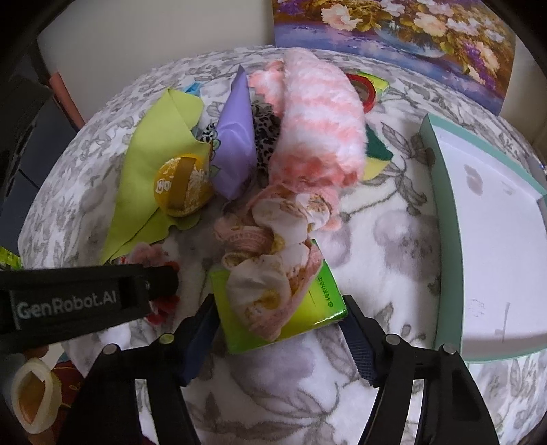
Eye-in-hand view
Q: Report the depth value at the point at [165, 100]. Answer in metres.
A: 0.134 m
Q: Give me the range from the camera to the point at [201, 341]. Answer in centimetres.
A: 8.2 cm
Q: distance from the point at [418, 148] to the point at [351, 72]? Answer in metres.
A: 0.178 m
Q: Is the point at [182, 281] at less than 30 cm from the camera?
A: Yes
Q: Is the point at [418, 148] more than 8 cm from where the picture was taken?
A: Yes
